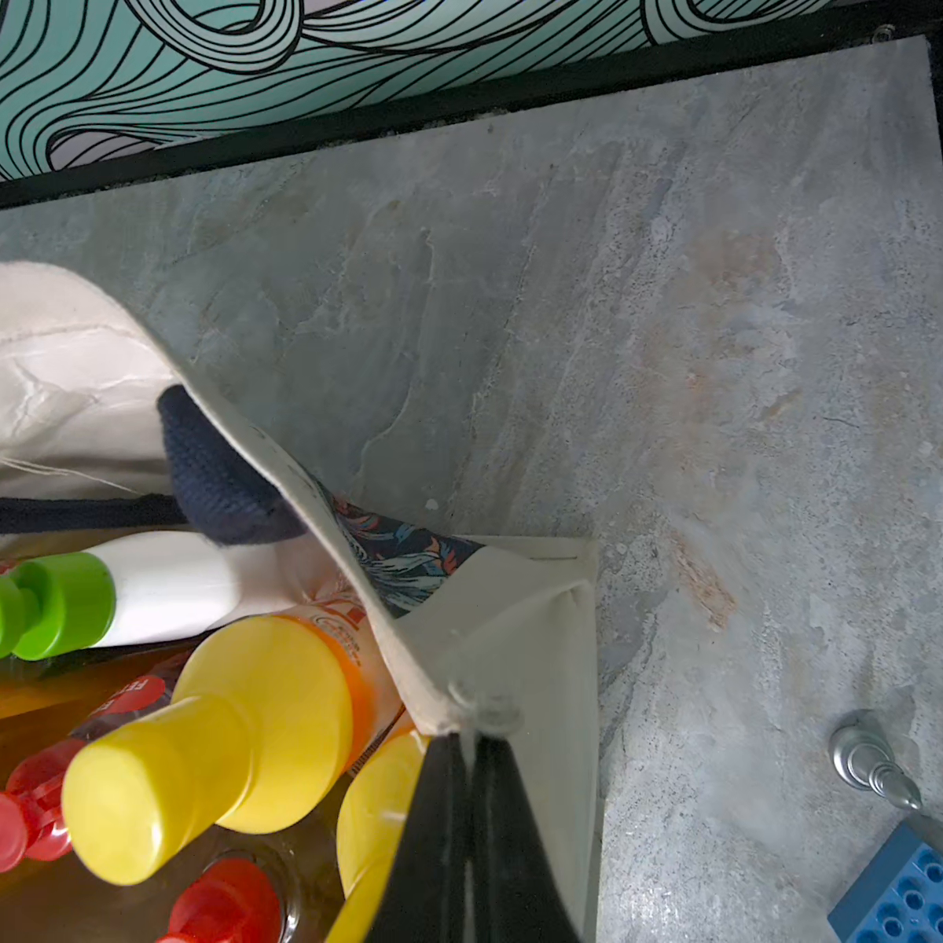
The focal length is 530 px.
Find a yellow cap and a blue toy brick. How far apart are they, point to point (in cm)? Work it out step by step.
Yellow cap: at (218, 735), depth: about 12.9 cm
Blue toy brick: at (907, 886), depth: about 25.9 cm
Difference in the image plane: about 30.6 cm
Depth difference = 25.9 - 12.9 = 13.0 cm
Distance = sqrt(difference in the image plane^2 + depth difference^2) = sqrt(30.6^2 + 13.0^2) = 33.2 cm
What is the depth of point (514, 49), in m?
0.376
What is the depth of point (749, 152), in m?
0.341
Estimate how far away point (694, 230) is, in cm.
34.0
